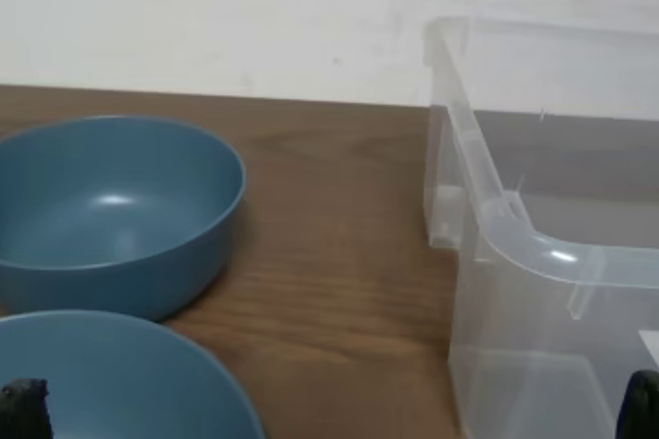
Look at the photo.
| remaining fingertip advance to the blue bowl seen at [85, 212] | 28 centimetres |
| the blue bowl seen at [85, 212] L-R distance from jaws | 16 centimetres left |
